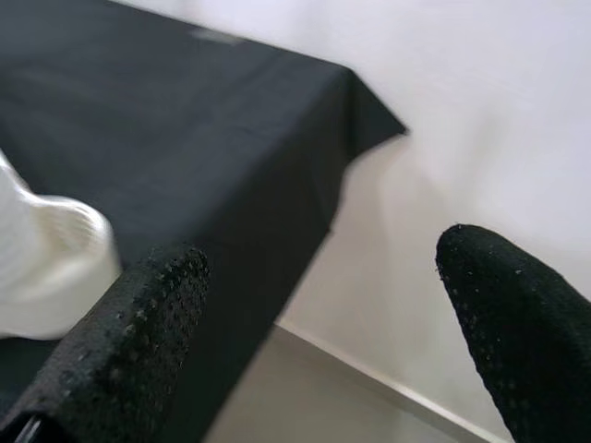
**Tell me which of the surface at <387, 146> and the surface at <500, 299> is more distant from the lens.**
surface at <387, 146>

**Which lies at a shorter distance from the camera: the surface at <483, 289> or the surface at <208, 34>?**
surface at <483, 289>

**What's the distance to the surface at <528, 270> from the camera position? I need it in cm. Number only.**
7.2

**What distance separates the surface at <452, 245> from the camera? I need it in cm. Number only.**
9.2

**From the camera, how far is the surface at <330, 26>? I need it in cm. Number only.**
42.5

